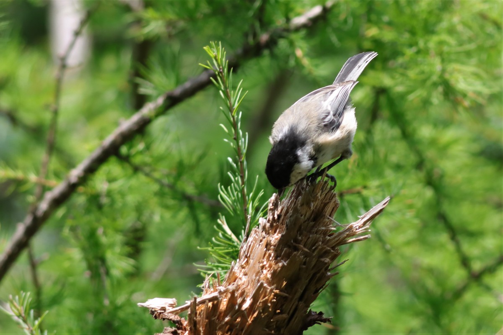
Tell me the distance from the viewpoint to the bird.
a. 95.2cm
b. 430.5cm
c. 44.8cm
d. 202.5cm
c.
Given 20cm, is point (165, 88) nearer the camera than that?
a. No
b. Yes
a.
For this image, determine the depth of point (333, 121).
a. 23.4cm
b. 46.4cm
b.
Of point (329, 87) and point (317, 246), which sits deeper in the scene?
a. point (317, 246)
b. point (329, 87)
b.
